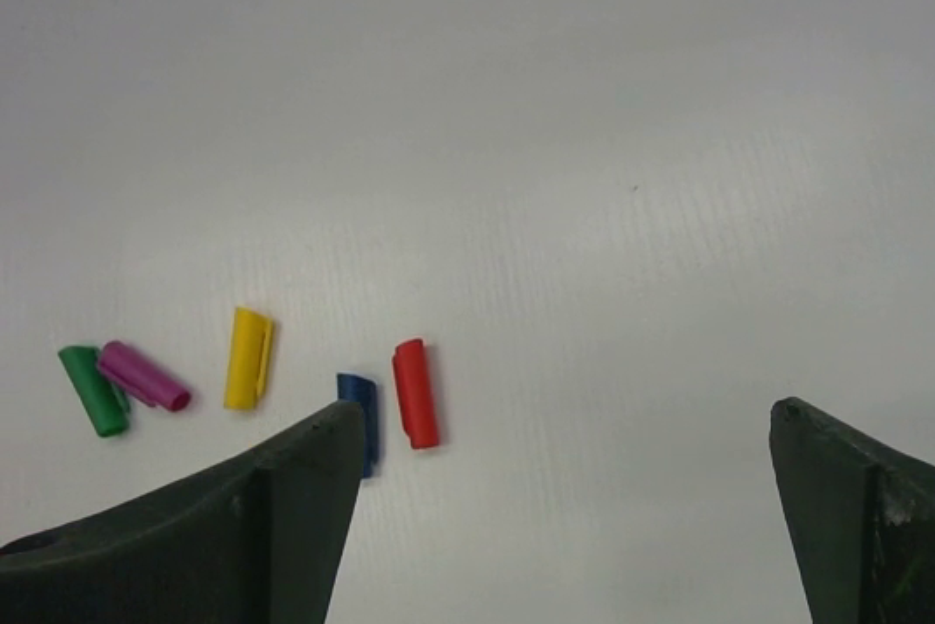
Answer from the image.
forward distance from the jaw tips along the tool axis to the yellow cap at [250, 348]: 9.0 cm.
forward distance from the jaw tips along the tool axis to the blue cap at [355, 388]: 7.2 cm.
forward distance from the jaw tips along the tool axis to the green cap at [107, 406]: 7.4 cm.
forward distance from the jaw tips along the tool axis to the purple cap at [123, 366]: 8.6 cm.
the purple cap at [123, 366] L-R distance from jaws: Left 18.3 cm.
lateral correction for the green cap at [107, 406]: Left.
